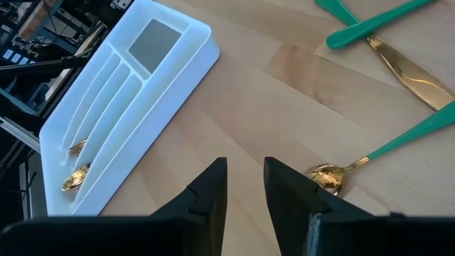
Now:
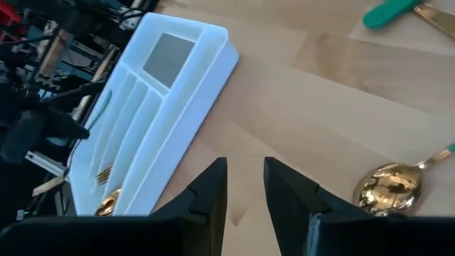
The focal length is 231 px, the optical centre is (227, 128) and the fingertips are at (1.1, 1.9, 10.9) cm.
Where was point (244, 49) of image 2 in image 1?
[224, 48]
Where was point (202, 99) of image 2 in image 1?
[180, 88]
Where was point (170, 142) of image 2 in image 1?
[146, 124]
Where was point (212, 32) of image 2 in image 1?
[197, 27]
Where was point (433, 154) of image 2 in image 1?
[356, 160]
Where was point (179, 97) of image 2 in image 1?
[159, 83]
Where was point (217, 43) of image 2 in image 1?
[200, 38]
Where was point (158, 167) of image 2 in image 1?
[131, 146]
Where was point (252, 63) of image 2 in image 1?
[231, 62]
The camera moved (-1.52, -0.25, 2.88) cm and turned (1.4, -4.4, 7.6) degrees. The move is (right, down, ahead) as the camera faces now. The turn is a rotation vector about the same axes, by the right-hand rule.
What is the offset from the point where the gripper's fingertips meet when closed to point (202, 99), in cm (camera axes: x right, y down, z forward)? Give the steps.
In image 1: (180, 88)
Lens distortion: small
Without the rotation = (180, 88) rotated by (-1.4, 4.4, -7.6) degrees = (194, 100)
Disparity in x = 194 - 202 = -8 px, too small to triangulate
Estimated depth ≈ 32.1 cm
Right of the camera = (x - centre x) * depth / focal length = (202 - 227) * 32.1 / 231 = -3.5 cm
Down from the camera = (y - centre y) * depth / focal length = (99 - 128) * 32.1 / 231 = -4.0 cm
Offset = (right, down, depth) - fingertips = (-3.5, -4.0, 32.1) - (1.1, 1.9, 10.9) = (-4.6, -5.9, 21.2) cm
Would the fingertips close on that exact spot? no
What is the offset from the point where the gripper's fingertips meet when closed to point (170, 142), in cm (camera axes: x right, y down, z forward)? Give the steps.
In image 1: (146, 124)
Lens distortion: small
Without the rotation = (146, 124) rotated by (-1.4, 4.4, -7.6) degrees = (166, 139)
Disparity in x = 166 - 170 = -4 px, too small to triangulate
Estimated depth ≈ 32.2 cm
Right of the camera ≈ -7.8 cm
Down from the camera ≈ 1.9 cm
Offset = (right, down, depth) - fingertips = (-7.8, 1.9, 32.2) - (1.1, 1.9, 10.9) = (-8.9, 0.0, 21.3) cm
Would the fingertips close on that exact spot? no
